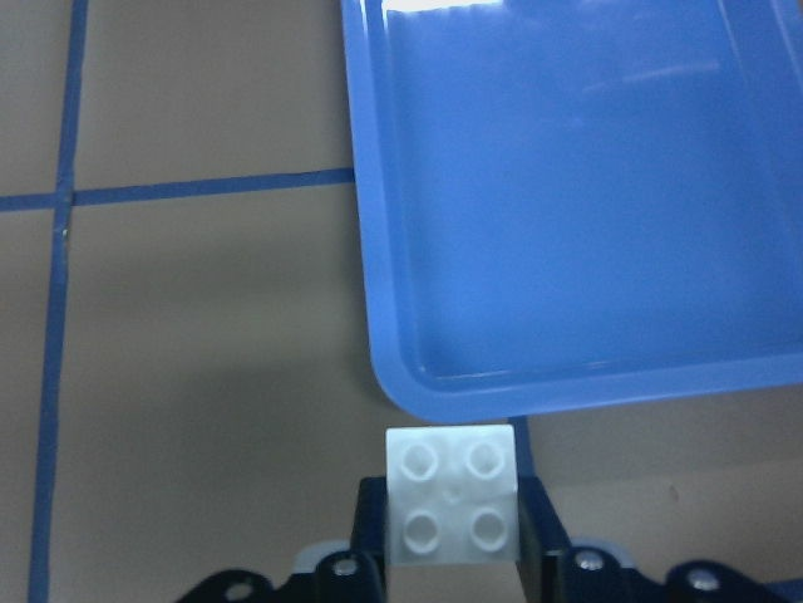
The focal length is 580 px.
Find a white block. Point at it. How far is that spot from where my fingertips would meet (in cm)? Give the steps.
Where the fingertips would meet: at (450, 512), depth ≈ 16.0 cm
White block: at (453, 505), depth ≈ 13.8 cm
Forward = object depth − fingertip depth = 13.8 − 16.0 = -2.2 cm
Right of the fingertips ≈ -0.1 cm
Down from the fingertips ≈ -1.0 cm
Distance = √(forward² + right² + down²) = √((-2.2)² + (-0.1)² + (-1.0)²) = 2.4 cm
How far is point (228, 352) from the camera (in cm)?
30.7
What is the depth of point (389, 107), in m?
0.34
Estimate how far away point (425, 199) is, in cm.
33.2
